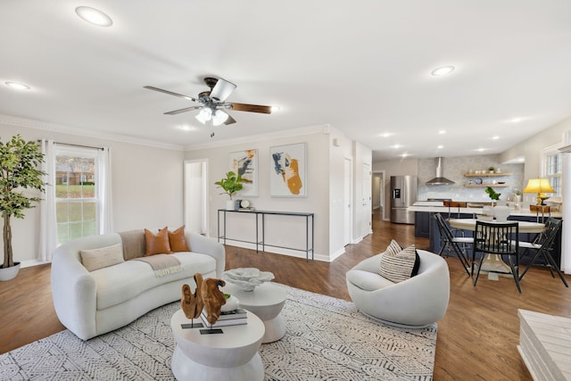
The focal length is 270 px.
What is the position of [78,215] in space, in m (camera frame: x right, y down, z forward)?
(-4.01, 0.48, 5.20)

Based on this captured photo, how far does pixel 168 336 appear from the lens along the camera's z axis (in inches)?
93.0

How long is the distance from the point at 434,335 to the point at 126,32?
3.53 metres

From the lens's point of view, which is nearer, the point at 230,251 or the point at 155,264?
the point at 155,264

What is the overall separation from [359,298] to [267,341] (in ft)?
3.22

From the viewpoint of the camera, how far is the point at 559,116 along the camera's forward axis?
4.20 m

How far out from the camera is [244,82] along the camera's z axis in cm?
291

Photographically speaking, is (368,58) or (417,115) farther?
(417,115)

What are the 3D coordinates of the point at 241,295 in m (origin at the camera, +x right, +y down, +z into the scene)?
(-0.39, 0.93, 2.38)

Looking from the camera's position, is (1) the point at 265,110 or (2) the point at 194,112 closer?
(1) the point at 265,110

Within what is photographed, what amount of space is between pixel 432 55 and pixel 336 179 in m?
3.02

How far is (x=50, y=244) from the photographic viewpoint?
467 cm

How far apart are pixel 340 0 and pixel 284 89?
151 cm

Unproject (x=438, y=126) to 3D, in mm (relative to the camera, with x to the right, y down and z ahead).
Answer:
(2815, -1182, 4949)

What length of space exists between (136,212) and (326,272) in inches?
177

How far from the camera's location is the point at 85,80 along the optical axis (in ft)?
9.50

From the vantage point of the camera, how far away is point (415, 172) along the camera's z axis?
1003 centimetres

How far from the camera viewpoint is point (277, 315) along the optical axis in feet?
7.65

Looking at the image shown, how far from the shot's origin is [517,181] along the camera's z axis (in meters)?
8.72

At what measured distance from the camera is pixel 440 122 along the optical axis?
4688 millimetres

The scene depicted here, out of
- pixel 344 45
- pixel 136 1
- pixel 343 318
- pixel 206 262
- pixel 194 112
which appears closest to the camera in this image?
pixel 136 1

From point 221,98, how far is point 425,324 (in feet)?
9.62

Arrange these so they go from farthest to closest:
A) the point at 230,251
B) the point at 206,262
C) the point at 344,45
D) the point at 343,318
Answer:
the point at 230,251 > the point at 206,262 > the point at 343,318 > the point at 344,45
